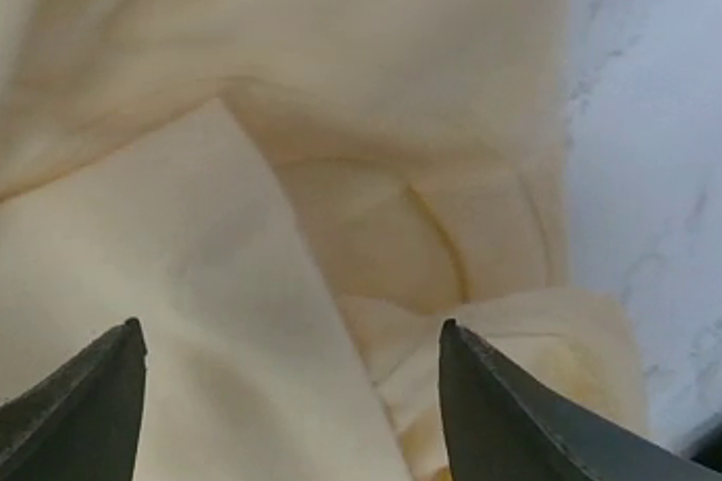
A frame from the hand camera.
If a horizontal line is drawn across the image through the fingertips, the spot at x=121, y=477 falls below it.
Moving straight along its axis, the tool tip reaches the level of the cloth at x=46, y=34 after 5 cm.
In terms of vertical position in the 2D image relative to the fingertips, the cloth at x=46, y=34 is further up.
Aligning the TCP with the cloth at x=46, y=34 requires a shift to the left.
